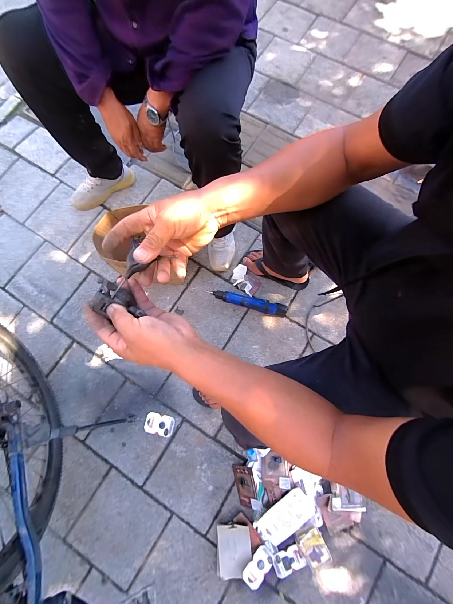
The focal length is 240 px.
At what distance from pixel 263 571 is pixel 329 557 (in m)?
0.198

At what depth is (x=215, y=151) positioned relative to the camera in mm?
542

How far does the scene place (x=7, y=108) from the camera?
45.44 inches

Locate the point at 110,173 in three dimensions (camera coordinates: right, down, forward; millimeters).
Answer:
(-460, -509, 950)

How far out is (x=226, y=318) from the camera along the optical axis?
0.911m

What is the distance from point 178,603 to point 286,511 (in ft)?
1.373

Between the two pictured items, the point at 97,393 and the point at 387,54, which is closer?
the point at 97,393

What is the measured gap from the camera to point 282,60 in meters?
1.201

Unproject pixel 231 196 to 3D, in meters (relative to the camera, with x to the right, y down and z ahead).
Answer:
(0.007, -0.152, 0.346)

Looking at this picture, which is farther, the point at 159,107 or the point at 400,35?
the point at 400,35

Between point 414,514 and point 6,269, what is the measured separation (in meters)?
1.323

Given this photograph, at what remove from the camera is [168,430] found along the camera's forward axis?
0.820m

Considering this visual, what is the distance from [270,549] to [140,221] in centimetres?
97.5

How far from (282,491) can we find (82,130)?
1.272m

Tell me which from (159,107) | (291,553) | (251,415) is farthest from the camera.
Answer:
(291,553)

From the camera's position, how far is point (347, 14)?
128.3cm

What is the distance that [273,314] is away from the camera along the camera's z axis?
2.876 ft

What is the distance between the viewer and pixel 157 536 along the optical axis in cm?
75.0

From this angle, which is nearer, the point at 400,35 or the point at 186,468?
the point at 186,468

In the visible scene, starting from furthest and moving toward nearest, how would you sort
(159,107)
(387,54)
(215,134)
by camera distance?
1. (387,54)
2. (159,107)
3. (215,134)

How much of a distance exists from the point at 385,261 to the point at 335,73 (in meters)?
1.334

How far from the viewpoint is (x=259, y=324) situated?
2.955ft

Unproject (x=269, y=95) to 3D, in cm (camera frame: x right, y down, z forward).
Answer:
(20.4, -98.7, 114.6)
